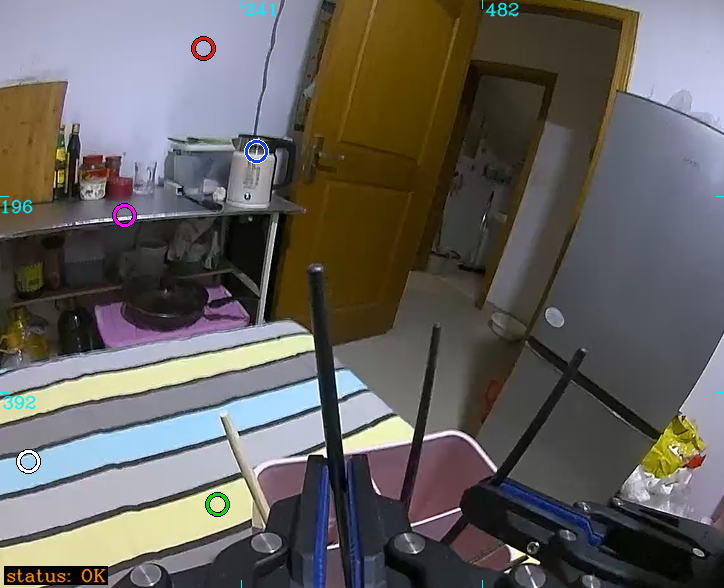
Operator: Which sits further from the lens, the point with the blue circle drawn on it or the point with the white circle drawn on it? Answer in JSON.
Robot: {"answer": "point with the blue circle drawn on it"}
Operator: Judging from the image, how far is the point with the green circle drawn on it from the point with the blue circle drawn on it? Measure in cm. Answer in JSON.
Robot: {"answer_cm": 108.7}
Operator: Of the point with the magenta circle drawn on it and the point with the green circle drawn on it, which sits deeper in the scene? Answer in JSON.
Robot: {"answer": "point with the magenta circle drawn on it"}
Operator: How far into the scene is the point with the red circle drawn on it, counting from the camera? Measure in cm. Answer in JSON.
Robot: {"answer_cm": 121.0}
